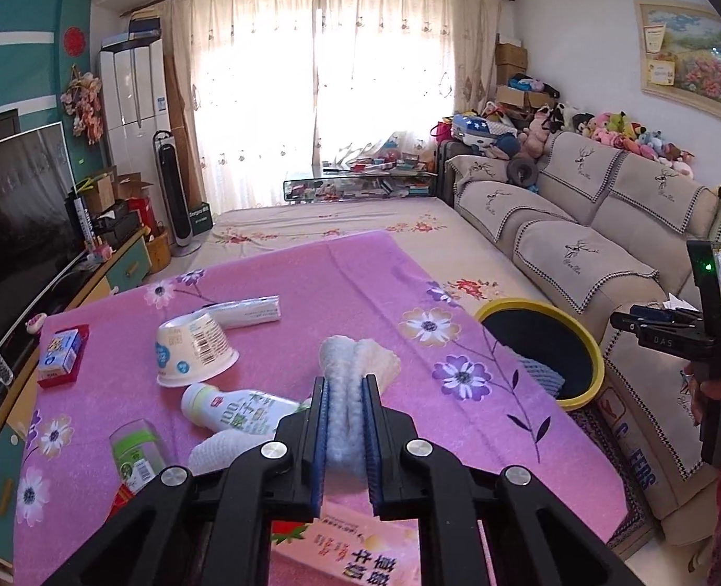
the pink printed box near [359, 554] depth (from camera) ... 14.8 cm
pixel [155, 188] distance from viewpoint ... 193.0 cm
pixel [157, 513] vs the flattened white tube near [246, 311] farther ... The flattened white tube near [246, 311]
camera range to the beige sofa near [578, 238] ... 123.0 cm
